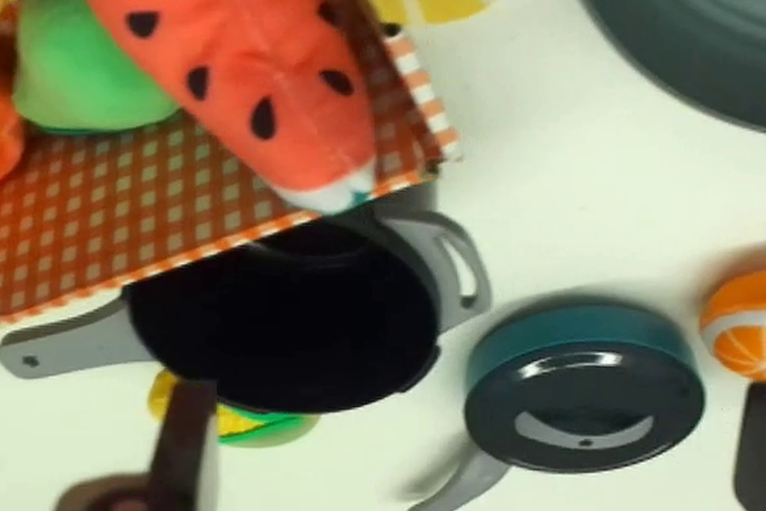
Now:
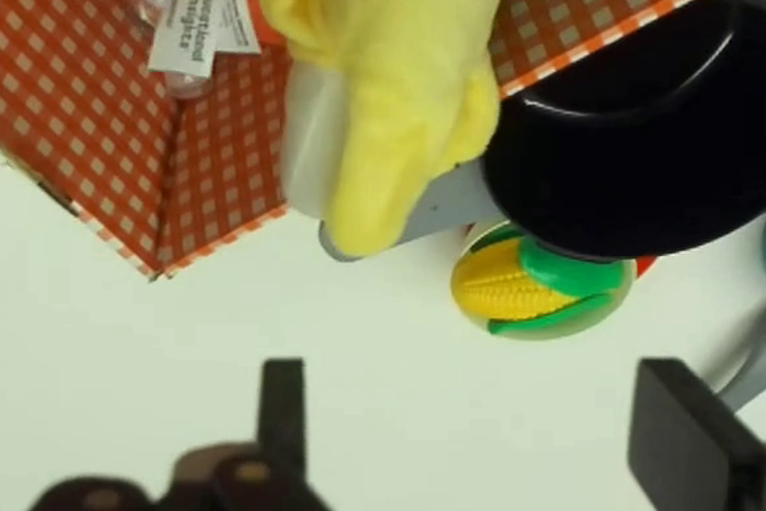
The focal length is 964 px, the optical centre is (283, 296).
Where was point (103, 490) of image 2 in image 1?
on the gripper
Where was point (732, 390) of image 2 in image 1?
[439, 500]
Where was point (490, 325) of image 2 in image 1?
hidden
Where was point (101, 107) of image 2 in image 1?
out of view
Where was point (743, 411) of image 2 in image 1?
[468, 507]
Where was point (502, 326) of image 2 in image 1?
hidden
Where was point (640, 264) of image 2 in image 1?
hidden
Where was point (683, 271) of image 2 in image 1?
hidden
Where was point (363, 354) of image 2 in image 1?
[100, 427]
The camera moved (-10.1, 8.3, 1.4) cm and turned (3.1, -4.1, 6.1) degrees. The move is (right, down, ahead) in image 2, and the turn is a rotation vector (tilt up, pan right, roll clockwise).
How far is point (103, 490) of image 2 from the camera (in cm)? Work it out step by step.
In image 1: it moves with the camera, so can't triangulate
Estimated depth ≈ 11.7 cm
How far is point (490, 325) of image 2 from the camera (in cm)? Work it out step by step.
In image 1: hidden, so can't triangulate
Estimated depth ≈ 45.5 cm
